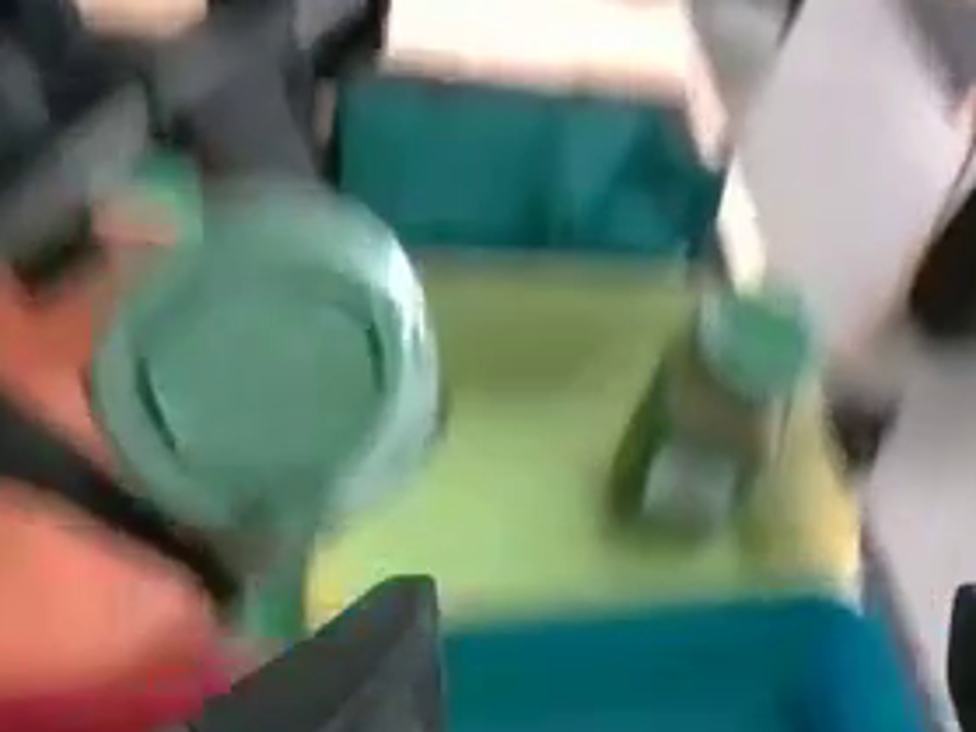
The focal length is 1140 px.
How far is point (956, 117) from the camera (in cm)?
236.9
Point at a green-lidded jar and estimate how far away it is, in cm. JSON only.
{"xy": [701, 446], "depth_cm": 37.7}
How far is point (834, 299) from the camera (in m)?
1.93
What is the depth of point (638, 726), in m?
0.40
